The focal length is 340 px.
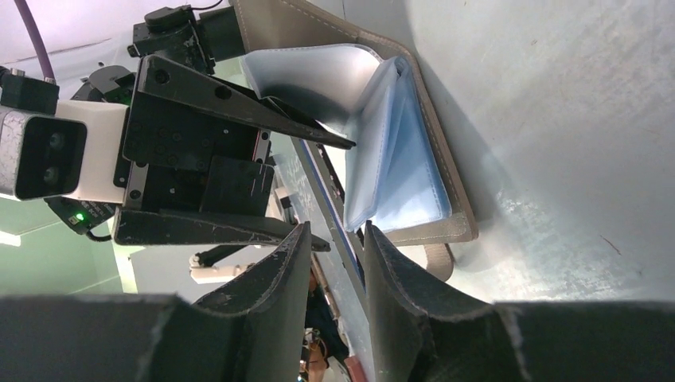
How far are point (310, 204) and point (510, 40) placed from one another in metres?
0.46

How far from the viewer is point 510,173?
111 millimetres

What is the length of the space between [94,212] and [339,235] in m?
0.23

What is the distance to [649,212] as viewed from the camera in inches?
2.94

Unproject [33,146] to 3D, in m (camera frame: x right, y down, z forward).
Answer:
(-0.148, -0.021, 0.164)

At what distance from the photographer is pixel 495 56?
0.10 metres

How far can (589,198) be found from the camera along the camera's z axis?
87 mm

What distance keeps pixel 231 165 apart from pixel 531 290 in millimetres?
188

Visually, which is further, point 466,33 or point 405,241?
point 405,241

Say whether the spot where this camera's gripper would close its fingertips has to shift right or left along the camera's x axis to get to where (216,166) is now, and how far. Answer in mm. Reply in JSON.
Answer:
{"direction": "left", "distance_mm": 80}

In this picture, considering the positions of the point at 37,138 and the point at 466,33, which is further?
the point at 37,138

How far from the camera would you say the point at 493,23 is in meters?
0.10

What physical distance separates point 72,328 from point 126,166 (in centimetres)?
20.4

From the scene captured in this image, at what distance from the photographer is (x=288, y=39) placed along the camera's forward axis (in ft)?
0.53

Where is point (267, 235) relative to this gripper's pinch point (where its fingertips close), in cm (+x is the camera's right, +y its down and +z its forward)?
(-4.1, 1.0, 5.5)

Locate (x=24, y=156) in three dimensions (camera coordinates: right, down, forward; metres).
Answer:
(-0.149, -0.016, 0.160)

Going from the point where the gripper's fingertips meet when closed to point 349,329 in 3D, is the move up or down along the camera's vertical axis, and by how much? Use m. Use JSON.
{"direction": "down", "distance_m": 0.250}

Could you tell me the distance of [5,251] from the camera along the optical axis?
5.035 feet

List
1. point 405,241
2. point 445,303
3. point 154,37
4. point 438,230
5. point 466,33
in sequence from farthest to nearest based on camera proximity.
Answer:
point 154,37, point 405,241, point 438,230, point 466,33, point 445,303

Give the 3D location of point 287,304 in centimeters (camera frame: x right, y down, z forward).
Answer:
(-1.2, 2.6, 8.0)

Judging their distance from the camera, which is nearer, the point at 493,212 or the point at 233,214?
the point at 493,212

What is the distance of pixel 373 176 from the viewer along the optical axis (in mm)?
166

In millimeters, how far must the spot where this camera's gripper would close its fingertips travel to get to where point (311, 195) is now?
350

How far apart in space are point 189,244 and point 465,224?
158 mm

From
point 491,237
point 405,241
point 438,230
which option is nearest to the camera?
point 491,237

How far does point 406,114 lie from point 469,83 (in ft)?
0.12

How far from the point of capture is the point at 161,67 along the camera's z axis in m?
0.19
